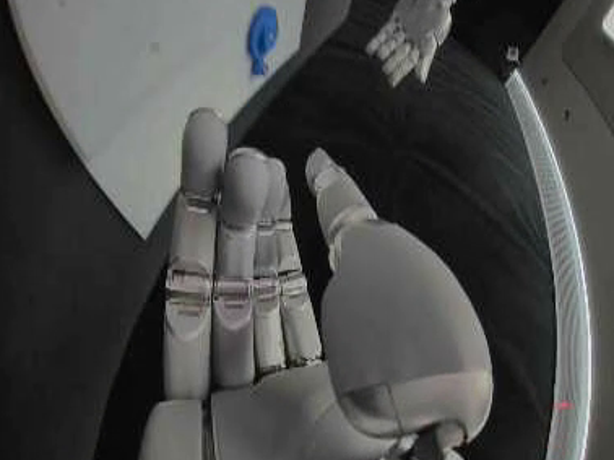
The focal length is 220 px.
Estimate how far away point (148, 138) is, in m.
0.156
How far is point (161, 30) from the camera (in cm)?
11.3
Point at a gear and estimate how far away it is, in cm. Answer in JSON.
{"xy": [262, 34], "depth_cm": 23.2}
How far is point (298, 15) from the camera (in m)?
0.315
